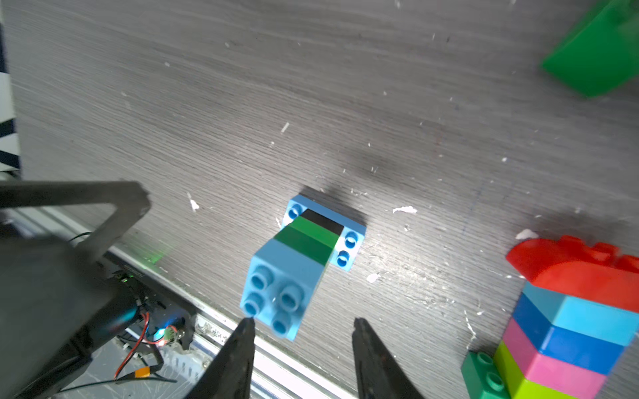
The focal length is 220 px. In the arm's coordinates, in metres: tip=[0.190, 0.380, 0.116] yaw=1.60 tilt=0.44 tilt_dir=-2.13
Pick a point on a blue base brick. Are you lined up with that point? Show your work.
Blue base brick: at (285, 276)
Where the gripper would land: (348, 249)
Error right in the image ≈ -0.015 m
Error up in the image ≈ 0.015 m (as if seen from straight overhead; perspective puts the point's pixel below the landing spot)
Image right, in the arm's axes = (cos(yaw), sin(yaw)) = (cos(1.60), sin(1.60)) = (-0.029, 1.000)
Image up, in the arm's axes = (-sin(yaw), cos(yaw)) = (-1.000, -0.029)
Move = error right * image right + error up * image up = -0.015 * (-0.029, 1.000) + 0.015 * (-1.000, -0.029) = (-0.015, -0.015) m
Target = tip + move = (0.190, 0.380) + (-0.015, -0.015) = (0.175, 0.365) m
Distance to move = sqrt((-0.015)^2 + (-0.015)^2) = 0.021 m
Lined up (within 0.02 m)? 0.021 >= 0.02, so no
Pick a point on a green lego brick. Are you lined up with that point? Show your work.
Green lego brick: at (484, 384)
Where the gripper would land: (348, 249)
Error right in the image ≈ 0.097 m
Error up in the image ≈ -0.075 m
Image right, in the arm's axes = (cos(yaw), sin(yaw)) = (cos(1.60), sin(1.60)) = (-0.029, 1.000)
Image up, in the arm's axes = (-sin(yaw), cos(yaw)) = (-1.000, -0.029)
Move = error right * image right + error up * image up = 0.097 * (-0.029, 1.000) + (-0.075) * (-1.000, -0.029) = (0.072, 0.099) m
Target = tip + move = (0.190, 0.380) + (0.072, 0.099) = (0.262, 0.479) m
Distance to move = sqrt(0.072^2 + 0.099^2) = 0.122 m
Lined up (within 0.02 m)? 0.122 >= 0.02, so no
